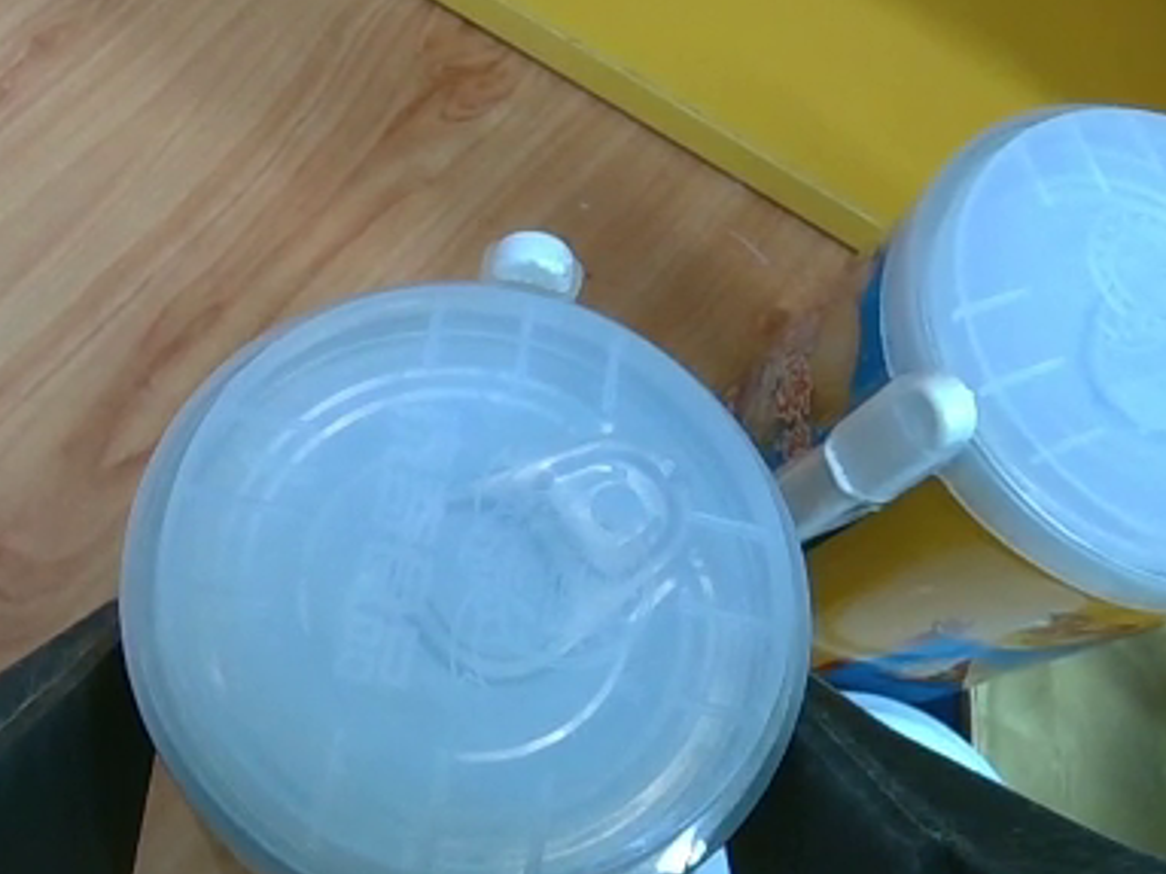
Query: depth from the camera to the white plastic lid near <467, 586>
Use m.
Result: Around 0.112 m.
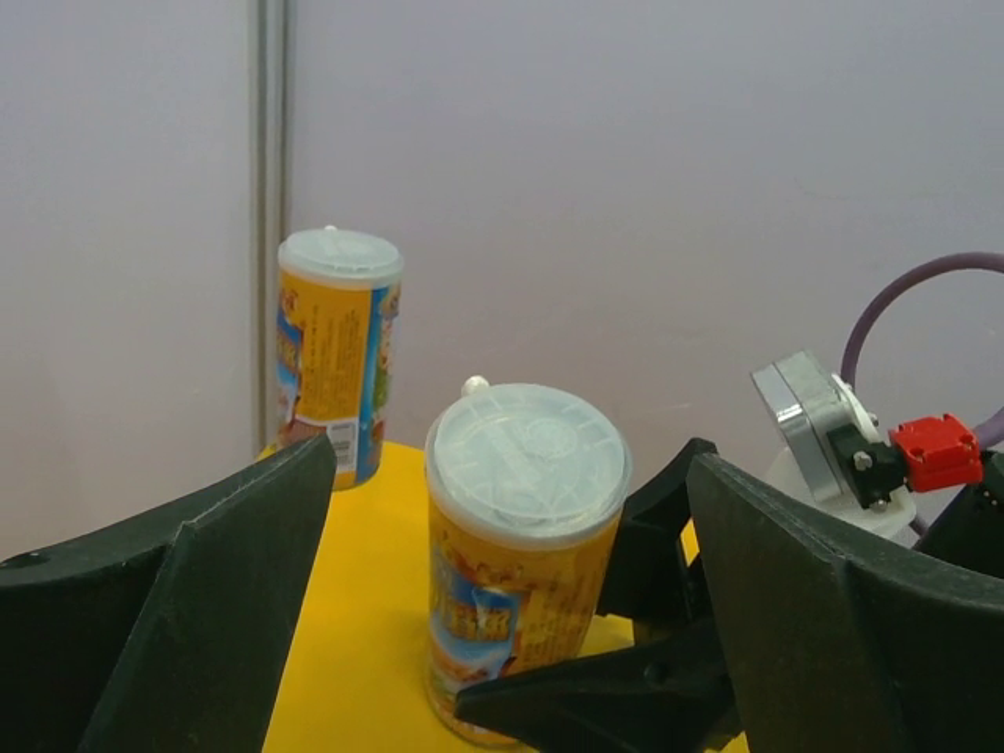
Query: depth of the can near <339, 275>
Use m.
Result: Around 0.310 m.
